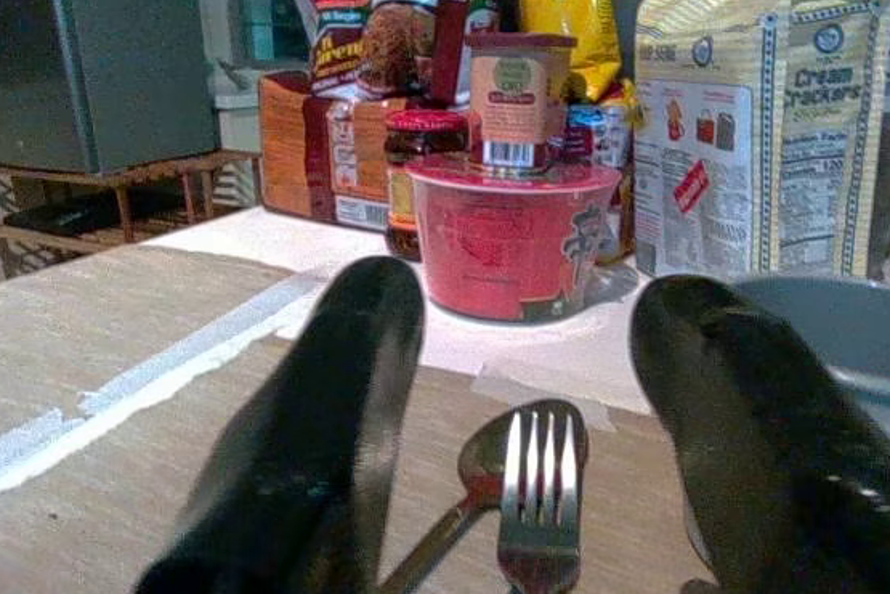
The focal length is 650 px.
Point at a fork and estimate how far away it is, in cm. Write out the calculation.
Location: (538, 543)
Edges: (501, 528), (578, 528)
Apparent size = 578 − 501 = 77 px
Actual size ≈ 2.4 cm
Distance from the camera = focal length × actual size ÷ apparent size = 650 × 2.4 ÷ 77 = 20.3 cm
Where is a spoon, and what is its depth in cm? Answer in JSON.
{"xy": [480, 463], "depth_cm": 23.2}
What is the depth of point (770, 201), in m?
0.337
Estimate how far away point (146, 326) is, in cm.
35.1
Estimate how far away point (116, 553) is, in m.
0.195
